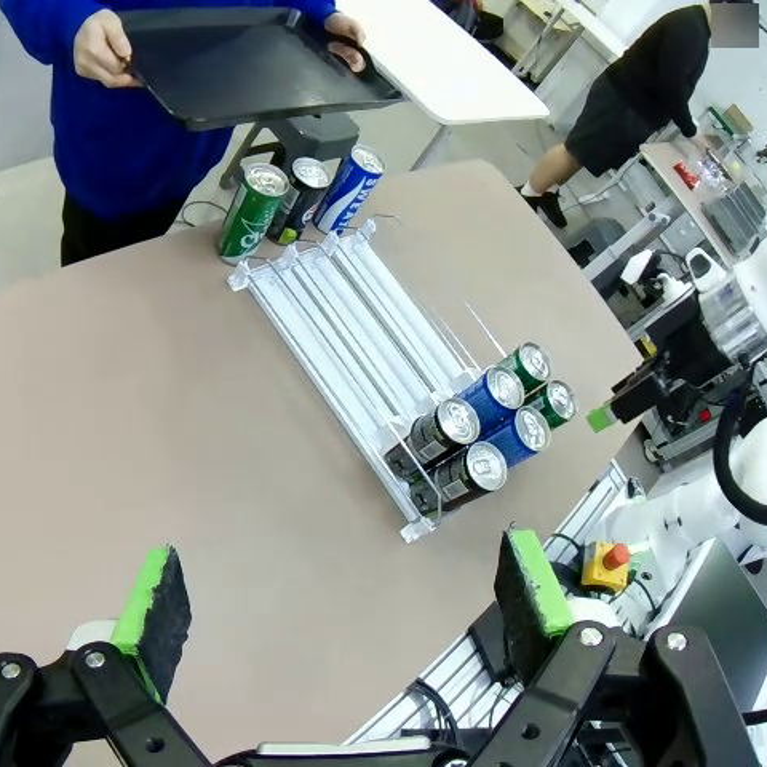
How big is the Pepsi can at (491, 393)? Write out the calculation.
Actual size ≈ 5.4 cm
Edges: (480, 378), (509, 418)
Size in pixels = sqrt((509 - 480)^2 + (418 - 378)^2) = 49 px
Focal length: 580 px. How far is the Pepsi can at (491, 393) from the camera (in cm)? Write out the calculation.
Depth = focal length * actual size / size in pixels = 580 * 5.4 / 49 = 63.9 cm
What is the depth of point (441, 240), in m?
0.89
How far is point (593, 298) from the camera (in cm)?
102.3
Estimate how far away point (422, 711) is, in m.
0.69
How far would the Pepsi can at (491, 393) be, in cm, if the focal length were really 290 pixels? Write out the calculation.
Depth = focal length * actual size / size in pixels = 290 * 5.4 / 49 = 32.0 cm
